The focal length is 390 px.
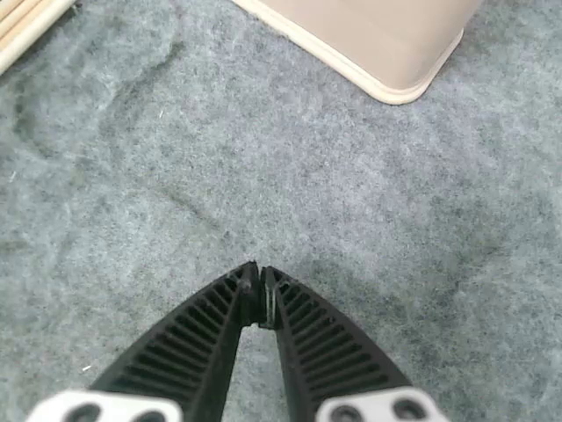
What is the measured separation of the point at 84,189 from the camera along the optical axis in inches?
6.22

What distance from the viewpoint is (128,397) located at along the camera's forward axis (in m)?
0.074

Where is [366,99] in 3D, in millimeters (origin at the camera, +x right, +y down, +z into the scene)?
(36, -53, 188)

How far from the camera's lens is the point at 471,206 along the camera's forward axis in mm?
178

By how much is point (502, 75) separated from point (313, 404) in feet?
0.633

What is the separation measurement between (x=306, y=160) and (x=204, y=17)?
0.284 ft

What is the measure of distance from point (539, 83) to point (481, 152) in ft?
0.181

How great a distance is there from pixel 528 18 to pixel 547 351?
173 mm

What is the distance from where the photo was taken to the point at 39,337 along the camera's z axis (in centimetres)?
14.1

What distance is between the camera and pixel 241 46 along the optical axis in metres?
0.188

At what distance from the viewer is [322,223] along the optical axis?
0.168 m

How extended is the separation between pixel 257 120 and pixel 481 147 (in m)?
0.106

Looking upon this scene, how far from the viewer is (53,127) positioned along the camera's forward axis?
0.538 ft

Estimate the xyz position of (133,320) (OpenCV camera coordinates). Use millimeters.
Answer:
(-58, 40, 146)

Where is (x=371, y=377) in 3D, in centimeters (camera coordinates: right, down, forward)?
(1.7, 3.5, 8.4)

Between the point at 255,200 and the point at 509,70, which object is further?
the point at 509,70

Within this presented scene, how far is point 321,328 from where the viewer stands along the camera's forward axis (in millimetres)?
101

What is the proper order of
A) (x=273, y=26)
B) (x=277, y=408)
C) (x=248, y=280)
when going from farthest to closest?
(x=273, y=26) → (x=277, y=408) → (x=248, y=280)

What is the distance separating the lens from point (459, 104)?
0.193 m

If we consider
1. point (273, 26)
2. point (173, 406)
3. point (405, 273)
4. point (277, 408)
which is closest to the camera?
point (173, 406)

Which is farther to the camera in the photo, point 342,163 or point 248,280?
point 342,163

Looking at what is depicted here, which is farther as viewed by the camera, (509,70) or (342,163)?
(509,70)

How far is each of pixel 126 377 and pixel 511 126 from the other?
19.5cm
